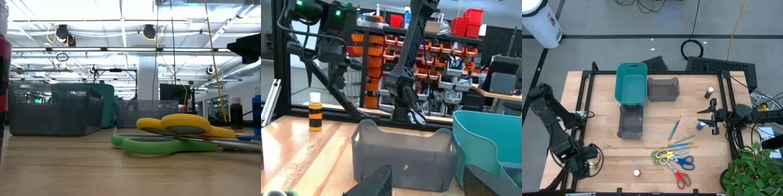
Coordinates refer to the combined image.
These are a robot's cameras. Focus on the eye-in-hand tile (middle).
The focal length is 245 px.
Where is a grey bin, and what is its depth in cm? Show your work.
Pixel: (402, 157)
Edges: (352, 150), (453, 161)
Size in the image = √((453 - 352)² + (161 - 150)²) = 102 px
True size ≈ 17.4 cm
Distance = focal length · true size / size in the image = 245 · 17.4 / 102 = 41.8 cm
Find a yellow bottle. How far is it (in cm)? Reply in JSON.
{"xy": [315, 113], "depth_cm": 65.4}
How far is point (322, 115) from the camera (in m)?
0.67
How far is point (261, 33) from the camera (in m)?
4.78
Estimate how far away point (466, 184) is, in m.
0.10
